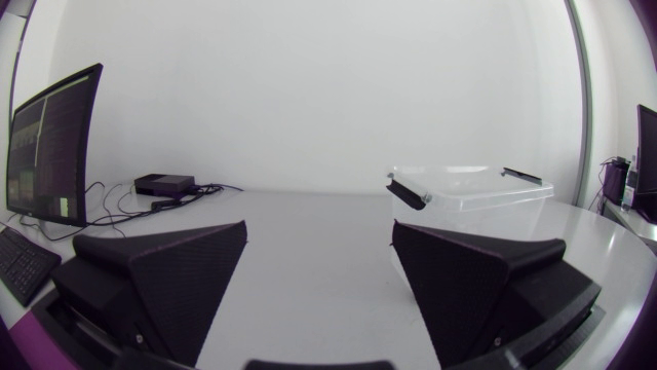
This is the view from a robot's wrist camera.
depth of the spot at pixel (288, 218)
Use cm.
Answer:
The depth is 59.9 centimetres.
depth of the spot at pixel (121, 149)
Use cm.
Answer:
The depth is 83.9 centimetres.
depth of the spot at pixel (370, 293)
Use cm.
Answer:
The depth is 31.4 centimetres.
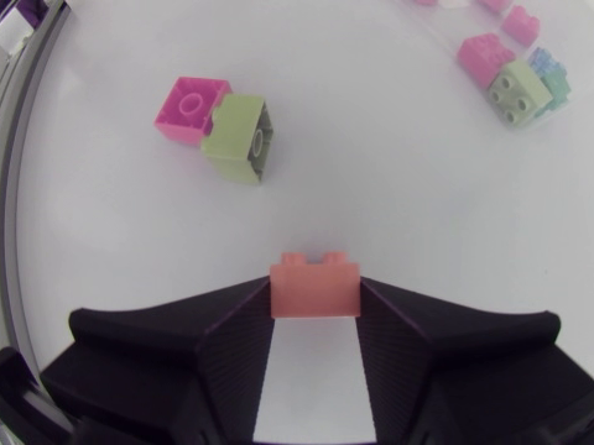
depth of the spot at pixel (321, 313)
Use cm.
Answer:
The depth is 9.6 centimetres.
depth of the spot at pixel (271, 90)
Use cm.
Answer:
The depth is 14.8 centimetres.
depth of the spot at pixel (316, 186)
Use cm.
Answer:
The depth is 13.5 centimetres.
